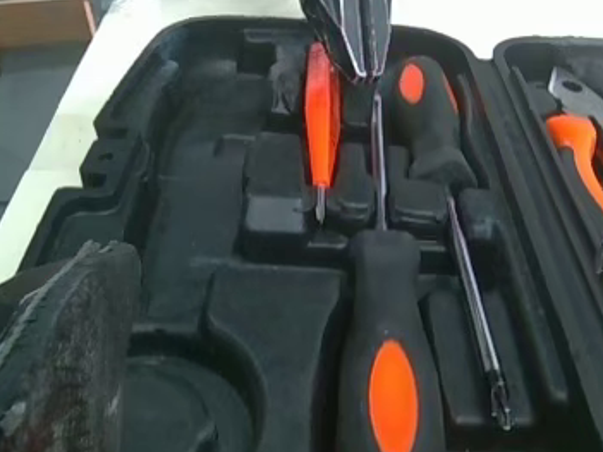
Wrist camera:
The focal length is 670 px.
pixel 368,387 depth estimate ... 16.0 cm.
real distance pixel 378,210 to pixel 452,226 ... 2.4 cm.
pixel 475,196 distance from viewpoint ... 22.3 cm.
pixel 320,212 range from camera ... 21.8 cm.
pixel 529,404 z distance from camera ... 16.9 cm.
